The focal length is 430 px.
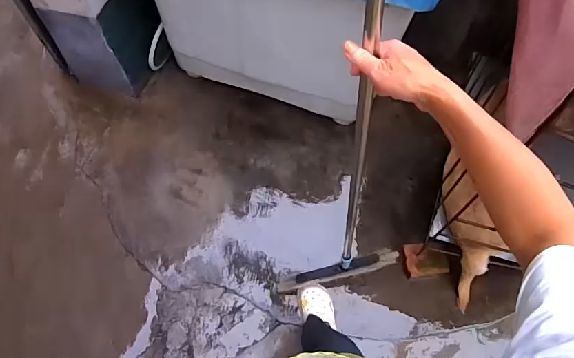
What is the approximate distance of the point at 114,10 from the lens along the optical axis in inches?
45.25

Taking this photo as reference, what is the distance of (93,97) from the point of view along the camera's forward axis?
146.6 cm

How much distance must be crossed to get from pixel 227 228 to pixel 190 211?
0.431ft

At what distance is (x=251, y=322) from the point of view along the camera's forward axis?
1.264 m

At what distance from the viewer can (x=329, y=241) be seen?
136.5 cm

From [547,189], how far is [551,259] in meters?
0.075

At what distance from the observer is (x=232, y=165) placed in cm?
140.5

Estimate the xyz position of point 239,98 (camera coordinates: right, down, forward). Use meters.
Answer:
(-0.174, -0.288, 1.507)

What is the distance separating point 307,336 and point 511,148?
0.840 meters

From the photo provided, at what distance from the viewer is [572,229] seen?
0.320 m

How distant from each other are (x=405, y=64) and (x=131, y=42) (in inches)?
45.05

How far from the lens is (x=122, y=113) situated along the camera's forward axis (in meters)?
1.455

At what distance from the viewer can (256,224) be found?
1.338 m

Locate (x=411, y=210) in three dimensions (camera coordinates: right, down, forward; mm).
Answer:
(397, 105, 1316)

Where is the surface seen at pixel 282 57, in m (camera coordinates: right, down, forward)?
(-0.016, -0.347, 1.181)

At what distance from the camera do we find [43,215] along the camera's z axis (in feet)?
4.166
